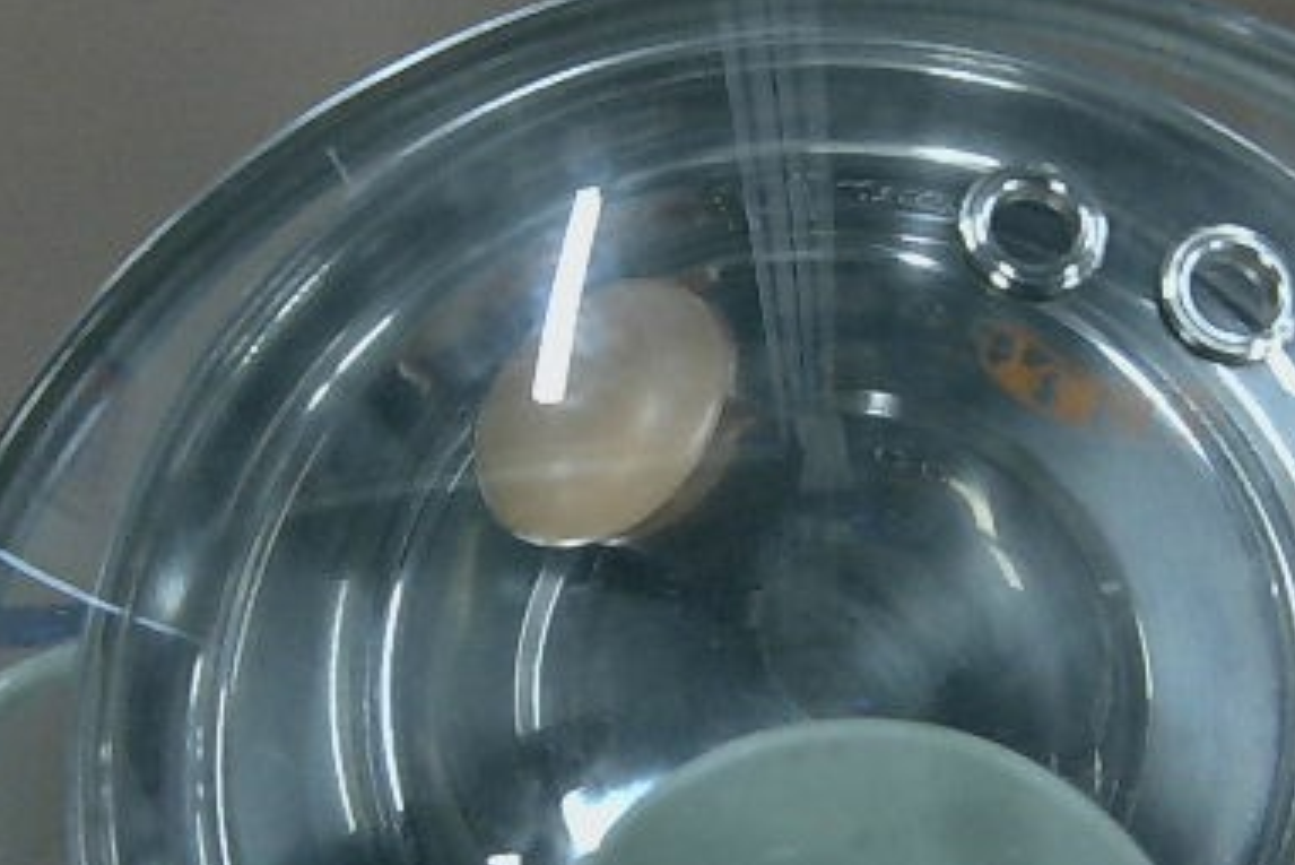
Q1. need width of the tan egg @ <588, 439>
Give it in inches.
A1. Around 2.2in.

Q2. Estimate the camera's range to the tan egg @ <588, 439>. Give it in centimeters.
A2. Around 28.6cm.

